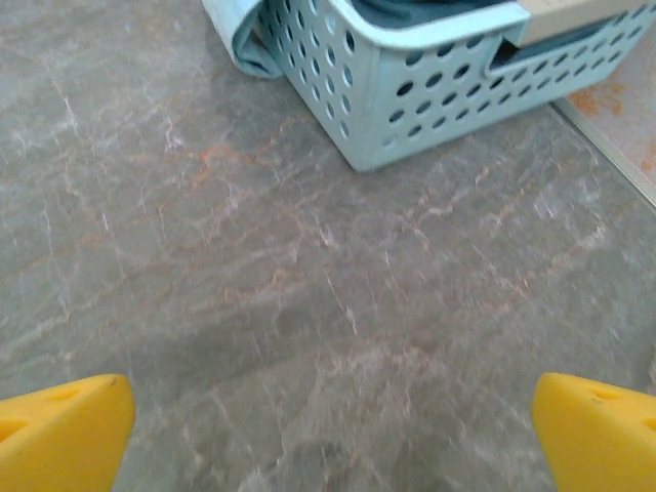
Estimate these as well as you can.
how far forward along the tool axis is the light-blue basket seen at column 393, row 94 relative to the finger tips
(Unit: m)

Around 0.106 m

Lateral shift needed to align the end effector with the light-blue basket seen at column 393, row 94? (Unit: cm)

Right: 2.5 cm

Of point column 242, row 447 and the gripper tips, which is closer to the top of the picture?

The gripper tips

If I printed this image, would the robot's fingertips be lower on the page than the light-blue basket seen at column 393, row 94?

Yes

